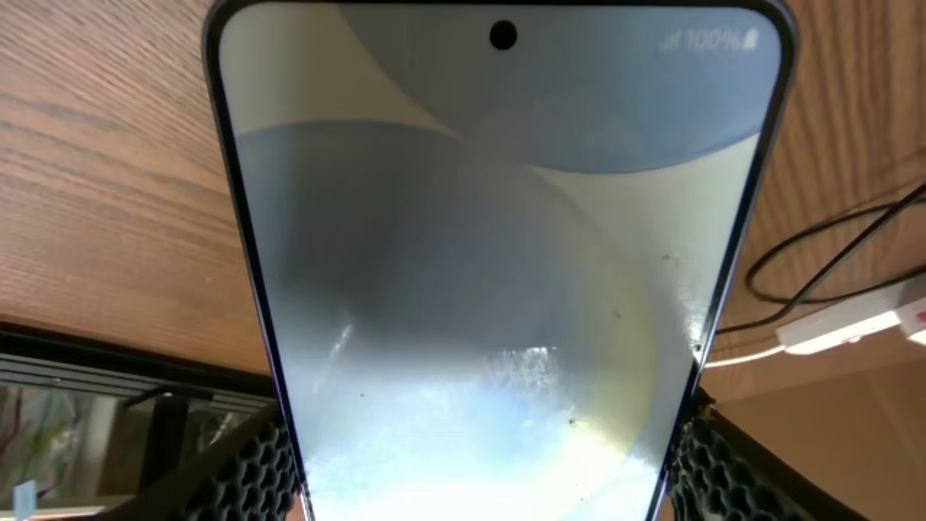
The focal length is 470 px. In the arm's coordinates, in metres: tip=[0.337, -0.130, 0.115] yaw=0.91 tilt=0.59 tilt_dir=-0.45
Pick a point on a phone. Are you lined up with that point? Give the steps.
Phone: pixel (497, 157)
Spot straight below the gripper: (459, 427)
Offset right in the picture: about 0.008 m
Offset up in the picture: about 0.052 m
Picture right, in the arm's axes = (cos(yaw), sin(yaw)) = (cos(0.91), sin(0.91)) = (0.614, 0.790)
Picture up, in the arm's axes = (-sin(yaw), cos(yaw)) = (-0.790, 0.614)
Move = offset right * picture right + offset up * picture up = 0.008 * (0.614, 0.790) + 0.052 * (-0.790, 0.614) = (-0.036, 0.038) m
Goal = tip + move = (0.337, -0.130) + (-0.036, 0.038) = (0.301, -0.092) m
Distance to move = sqrt((-0.036)^2 + 0.038^2) = 0.052 m
Lined up (within 0.02 m)? 0.052 >= 0.02, so no
